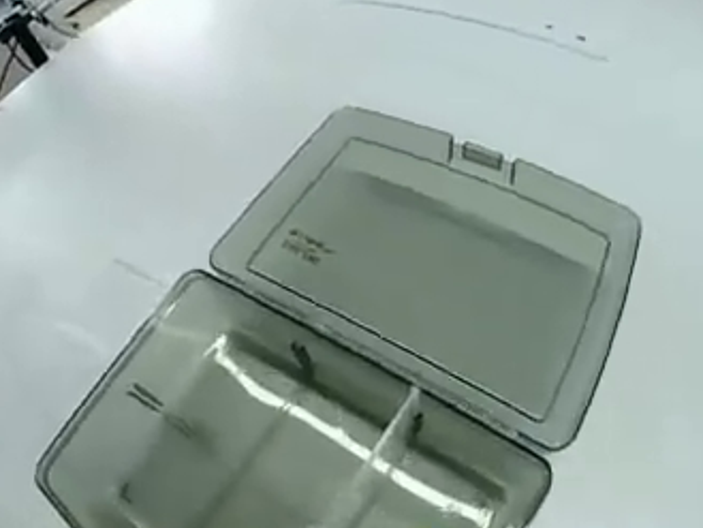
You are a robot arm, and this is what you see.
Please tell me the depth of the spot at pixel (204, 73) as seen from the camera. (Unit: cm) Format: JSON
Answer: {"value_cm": 39.0}
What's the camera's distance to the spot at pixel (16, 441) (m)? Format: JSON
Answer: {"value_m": 0.189}
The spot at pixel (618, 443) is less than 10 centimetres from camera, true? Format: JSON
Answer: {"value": false}
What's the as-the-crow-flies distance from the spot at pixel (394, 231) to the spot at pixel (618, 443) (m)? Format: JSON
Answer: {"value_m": 0.139}
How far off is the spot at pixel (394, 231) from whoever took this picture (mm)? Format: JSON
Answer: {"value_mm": 202}
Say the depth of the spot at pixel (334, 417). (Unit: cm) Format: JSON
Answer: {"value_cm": 18.4}
